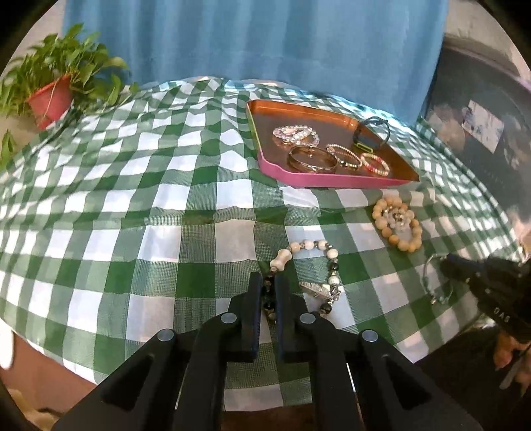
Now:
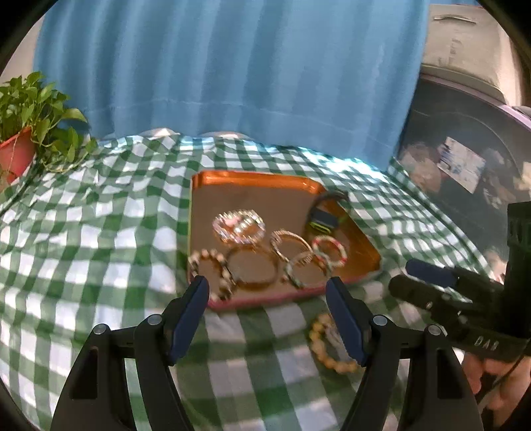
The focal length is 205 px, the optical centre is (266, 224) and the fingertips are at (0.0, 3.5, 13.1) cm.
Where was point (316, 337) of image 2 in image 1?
[378, 215]
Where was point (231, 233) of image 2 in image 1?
[291, 138]
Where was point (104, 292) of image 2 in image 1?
[168, 175]
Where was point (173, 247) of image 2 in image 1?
[240, 142]
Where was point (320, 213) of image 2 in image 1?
[363, 137]
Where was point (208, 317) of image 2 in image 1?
[283, 187]
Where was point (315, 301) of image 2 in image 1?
[373, 189]
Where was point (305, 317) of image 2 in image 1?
[367, 198]
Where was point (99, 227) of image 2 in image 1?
[159, 133]
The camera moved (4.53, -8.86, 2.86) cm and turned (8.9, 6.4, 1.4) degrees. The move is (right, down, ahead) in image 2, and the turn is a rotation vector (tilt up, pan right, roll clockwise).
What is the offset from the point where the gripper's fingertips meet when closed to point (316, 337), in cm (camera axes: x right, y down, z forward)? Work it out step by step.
Match in image 1: (378, 215)
Lens distortion: too large to triangulate
Depth by eye ~ 16.8 cm
Right of the camera ~ 4.7 cm
Down from the camera ~ 10.7 cm
From the fingertips = (right, down, depth) - fingertips = (4.7, 10.7, 16.8) - (0.0, 3.5, 13.1) = (4.7, 7.2, 3.7) cm
Between the fingers? no
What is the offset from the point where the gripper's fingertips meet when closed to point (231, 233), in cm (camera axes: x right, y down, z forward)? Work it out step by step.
Match in image 1: (291, 138)
Lens distortion: too large to triangulate
Depth by eye ~ 25.6 cm
Right of the camera = (x - centre x) * depth / focal length = (231 - 266) * 25.6 / 205 = -4.4 cm
Down from the camera = (y - centre y) * depth / focal length = (233 - 224) * 25.6 / 205 = 1.1 cm
From the fingertips = (right, down, depth) - fingertips = (-4.4, 1.1, 25.6) - (0.0, 3.5, 13.1) = (-4.4, -2.4, 12.5) cm
Between the fingers? no
